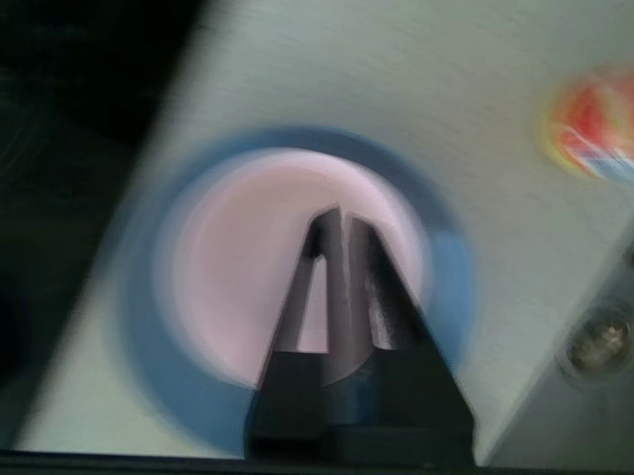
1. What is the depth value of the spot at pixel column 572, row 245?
0.287 metres
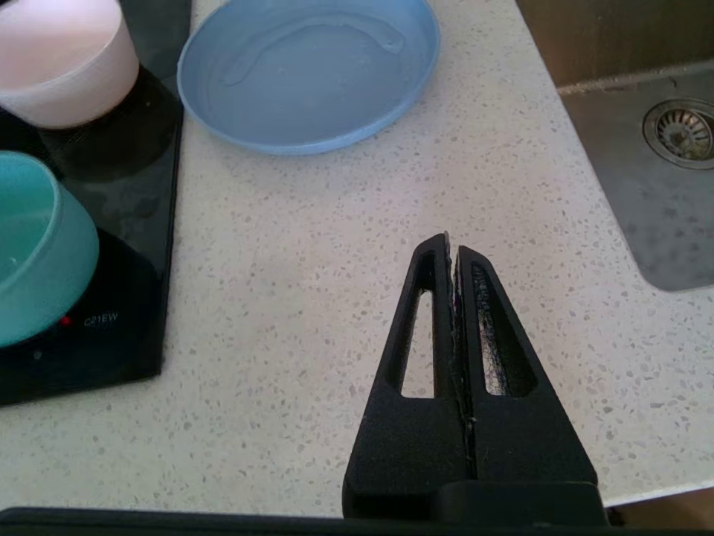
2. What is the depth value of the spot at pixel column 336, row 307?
0.302 metres
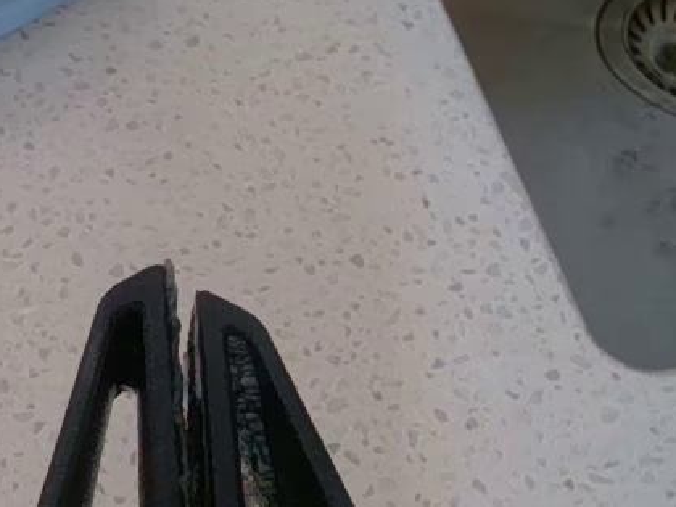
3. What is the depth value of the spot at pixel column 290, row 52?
0.367 metres
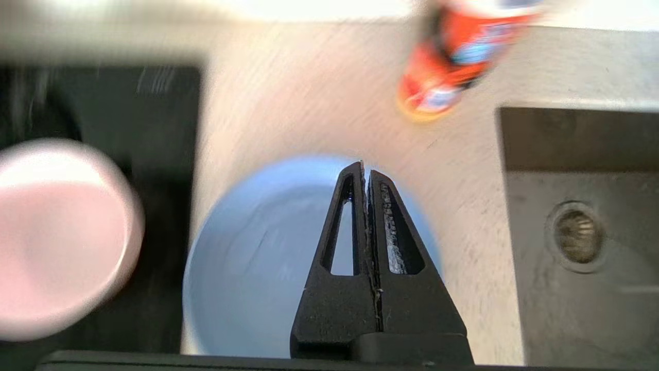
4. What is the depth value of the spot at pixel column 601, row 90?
0.368 metres
